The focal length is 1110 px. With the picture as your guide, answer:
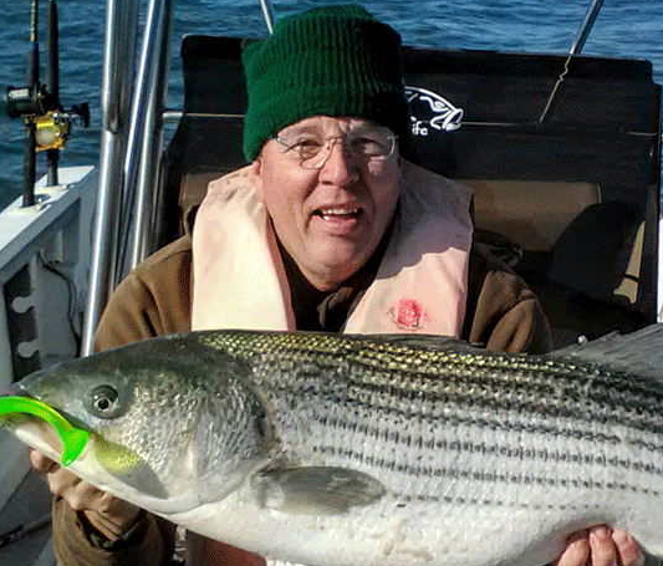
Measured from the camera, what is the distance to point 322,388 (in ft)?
8.11

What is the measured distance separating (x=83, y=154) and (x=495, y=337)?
12652mm

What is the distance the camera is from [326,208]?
2.96 meters

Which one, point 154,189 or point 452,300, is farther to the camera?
point 154,189

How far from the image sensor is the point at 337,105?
2952mm

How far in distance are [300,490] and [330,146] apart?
1.00 metres

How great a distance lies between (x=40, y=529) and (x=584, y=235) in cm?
285

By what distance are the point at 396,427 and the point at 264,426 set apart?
0.95 feet

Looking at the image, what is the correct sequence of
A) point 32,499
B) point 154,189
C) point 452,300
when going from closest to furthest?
point 452,300
point 154,189
point 32,499

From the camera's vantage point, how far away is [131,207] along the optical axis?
4044 millimetres

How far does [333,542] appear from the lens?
7.95 feet

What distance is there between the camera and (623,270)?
4846 mm

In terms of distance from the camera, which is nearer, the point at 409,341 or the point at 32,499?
the point at 409,341

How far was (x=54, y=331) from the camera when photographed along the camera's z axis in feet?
20.1

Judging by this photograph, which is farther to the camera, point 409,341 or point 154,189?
point 154,189

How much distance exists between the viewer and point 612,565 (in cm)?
264

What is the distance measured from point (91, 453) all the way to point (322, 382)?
0.51 m

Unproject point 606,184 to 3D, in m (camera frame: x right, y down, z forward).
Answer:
(1.27, -0.45, 5.00)

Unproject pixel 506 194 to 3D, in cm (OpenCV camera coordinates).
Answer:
(81, -41, 509)

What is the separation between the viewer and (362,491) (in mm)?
2414

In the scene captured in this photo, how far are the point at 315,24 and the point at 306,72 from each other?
16 cm

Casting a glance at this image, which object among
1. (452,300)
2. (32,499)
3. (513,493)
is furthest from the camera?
(32,499)

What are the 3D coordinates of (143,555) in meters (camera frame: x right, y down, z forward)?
(-0.48, 0.70, 2.93)
